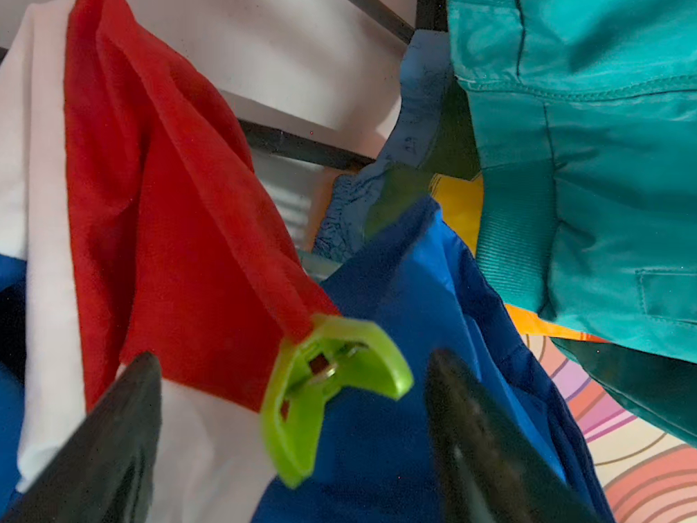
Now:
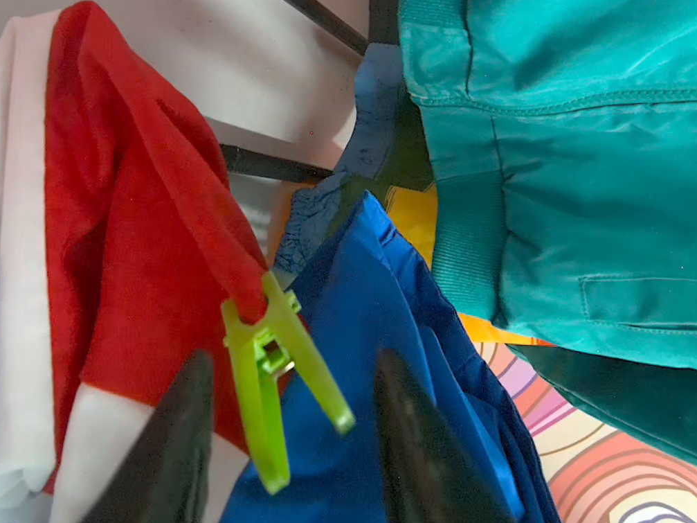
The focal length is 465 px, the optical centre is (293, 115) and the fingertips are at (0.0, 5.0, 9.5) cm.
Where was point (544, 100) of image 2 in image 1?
[601, 84]
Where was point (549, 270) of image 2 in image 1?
[603, 261]
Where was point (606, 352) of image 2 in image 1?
[664, 352]
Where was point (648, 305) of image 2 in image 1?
out of view
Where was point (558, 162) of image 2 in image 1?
[616, 151]
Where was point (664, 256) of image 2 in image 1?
out of view
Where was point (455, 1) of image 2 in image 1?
out of view
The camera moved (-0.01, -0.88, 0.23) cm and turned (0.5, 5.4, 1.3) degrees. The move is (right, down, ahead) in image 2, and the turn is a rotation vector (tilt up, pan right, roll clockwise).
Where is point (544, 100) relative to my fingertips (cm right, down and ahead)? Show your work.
Same point in image 1: (601, 84)
Lens distortion: small
With the camera's turn undone = (601, 84) rotated by (-0.5, -5.4, -1.3) degrees = (541, 84)
Parallax in y = 84 - 100 = -16 px
Pixels from centre = 84 - 115 = -31 px
Depth = (focal length · move down - pixels from centre · move ahead) / parallax = (465 · (-0.88) - (-31) · 0.23) / (-16) = (-409.2 - (-7.13)) / (-16) = -402.07 / (-16) = 25.1 cm
Right of the camera = (x - centre x) · depth / focal length = (544 - 293) · 25.1 / 465 = 13.5 cm
Down from the camera = (y - centre y) · depth / focal length = (100 - 115) · 25.1 / 465 = -0.8 cm
Offset = (right, down, depth) - fingertips = (13.5, -0.8, 25.1) - (0.0, 5.0, 9.5) = (13.5, -5.8, 15.6) cm
Between the fingers? no
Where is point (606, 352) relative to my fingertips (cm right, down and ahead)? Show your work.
Same point in image 1: (664, 352)
Lens distortion: small
With the camera's turn undone = (664, 352) rotated by (-0.5, -5.4, -1.3) degrees = (603, 334)
Parallax in y = 334 - 352 = -18 px
Pixels from centre = 334 - 115 = 219 px
Depth = (focal length · move down - pixels from centre · move ahead) / parallax = (465 · (-0.88) - 219 · 0.23) / (-18) = (-409.2 - 50.37) / (-18) = -459.57 / (-18) = 25.5 cm
Right of the camera ≈ 17.2 cm
Down from the camera ≈ 12.2 cm
Offset = (right, down, depth) - fingertips = (17.2, 12.2, 25.5) - (0.0, 5.0, 9.5) = (17.2, 7.2, 16.0) cm
Between the fingers? no
